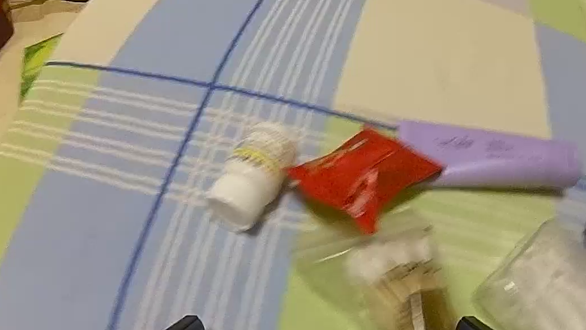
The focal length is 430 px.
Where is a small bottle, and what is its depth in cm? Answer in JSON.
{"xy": [252, 177], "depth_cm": 18.3}
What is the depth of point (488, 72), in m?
0.27
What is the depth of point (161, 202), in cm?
19.6
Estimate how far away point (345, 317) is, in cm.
18.5
